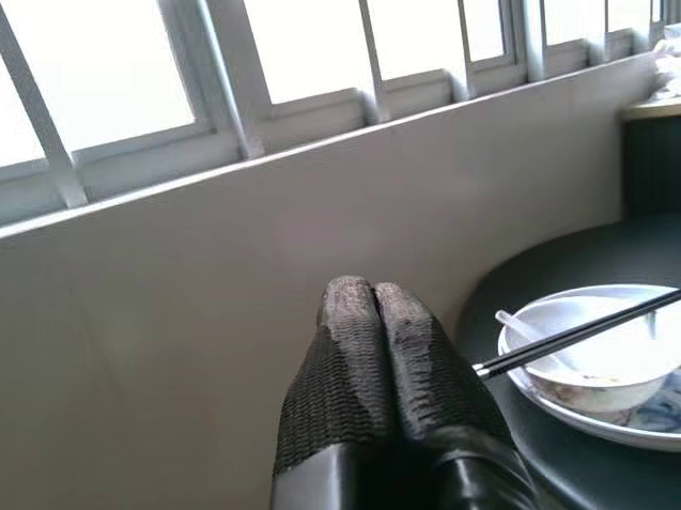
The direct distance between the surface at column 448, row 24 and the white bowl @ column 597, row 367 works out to 52 centimeters.
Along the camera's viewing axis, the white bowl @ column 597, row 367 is 36 centimeters out.
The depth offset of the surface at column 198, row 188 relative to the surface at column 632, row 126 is -39 centimeters.
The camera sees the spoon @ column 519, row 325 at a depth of 39 centimeters.
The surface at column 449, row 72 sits 66 centimeters from the camera.
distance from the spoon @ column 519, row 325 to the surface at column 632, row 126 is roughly 63 centimeters
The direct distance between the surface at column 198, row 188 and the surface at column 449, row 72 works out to 45 centimeters.
